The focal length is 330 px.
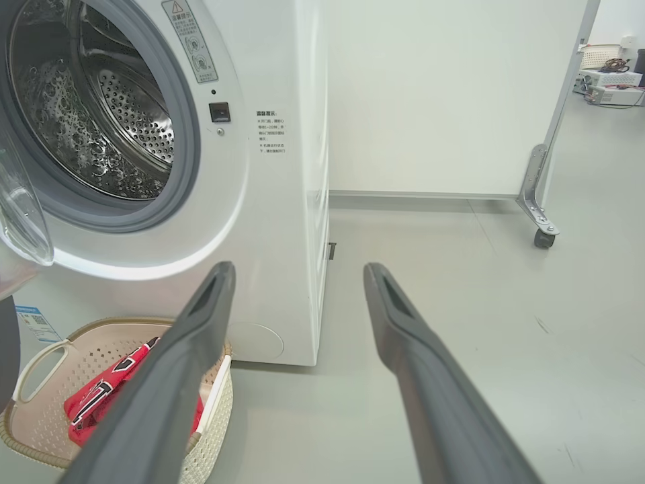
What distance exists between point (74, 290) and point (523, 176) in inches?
43.51

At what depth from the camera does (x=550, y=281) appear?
808 mm

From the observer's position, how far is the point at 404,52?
80.8 centimetres

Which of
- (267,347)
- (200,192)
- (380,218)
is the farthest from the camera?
(380,218)

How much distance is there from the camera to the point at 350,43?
0.804m

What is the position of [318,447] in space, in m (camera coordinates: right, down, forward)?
(-0.007, 0.306, 0.492)

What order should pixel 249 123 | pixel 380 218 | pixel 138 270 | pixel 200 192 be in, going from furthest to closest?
1. pixel 380 218
2. pixel 138 270
3. pixel 200 192
4. pixel 249 123

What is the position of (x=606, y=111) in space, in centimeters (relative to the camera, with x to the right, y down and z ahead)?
(160.1, -73.6, 198.0)

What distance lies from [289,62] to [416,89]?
652 millimetres

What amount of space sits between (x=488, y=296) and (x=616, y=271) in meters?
0.339

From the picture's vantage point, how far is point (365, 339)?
660 mm

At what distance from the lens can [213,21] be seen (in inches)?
11.35

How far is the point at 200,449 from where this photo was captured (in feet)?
1.222

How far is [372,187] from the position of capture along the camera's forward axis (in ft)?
3.403

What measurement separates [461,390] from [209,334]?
0.055 meters

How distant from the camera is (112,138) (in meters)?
0.682

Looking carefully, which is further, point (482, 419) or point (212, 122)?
point (212, 122)

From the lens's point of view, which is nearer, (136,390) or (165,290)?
(136,390)

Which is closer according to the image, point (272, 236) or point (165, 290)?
point (272, 236)

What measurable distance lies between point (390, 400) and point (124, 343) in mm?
457

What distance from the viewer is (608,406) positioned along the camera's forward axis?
1.820 ft

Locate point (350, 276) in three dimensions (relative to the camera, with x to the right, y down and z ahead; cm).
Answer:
(6.5, 8.5, 82.0)

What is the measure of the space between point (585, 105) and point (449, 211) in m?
1.731
